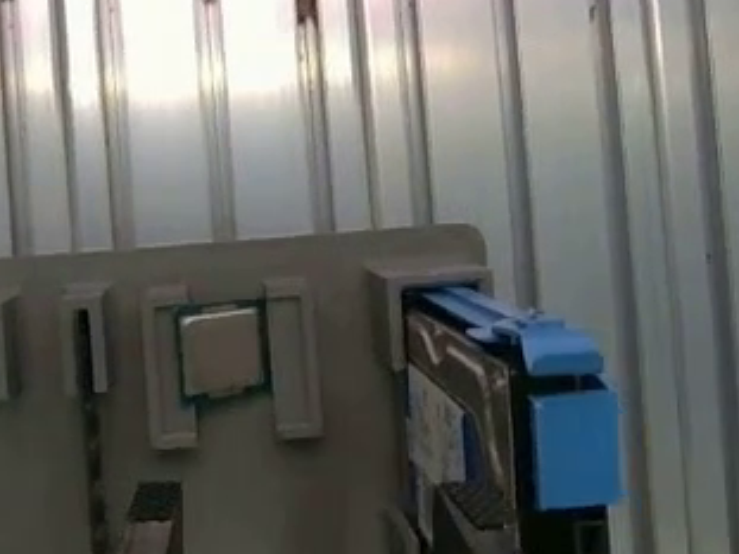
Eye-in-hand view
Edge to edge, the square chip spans 3.1 cm.
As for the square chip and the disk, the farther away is the square chip.
